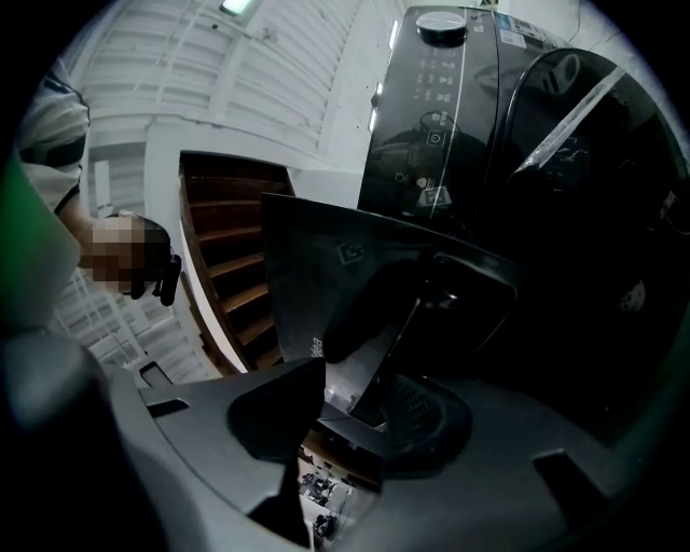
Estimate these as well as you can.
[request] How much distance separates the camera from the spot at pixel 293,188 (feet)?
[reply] 6.5
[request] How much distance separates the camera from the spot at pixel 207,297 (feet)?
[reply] 3.4
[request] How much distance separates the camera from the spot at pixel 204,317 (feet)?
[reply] 4.0
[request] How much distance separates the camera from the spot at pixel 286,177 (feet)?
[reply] 6.5
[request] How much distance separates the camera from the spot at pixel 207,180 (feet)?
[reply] 3.5
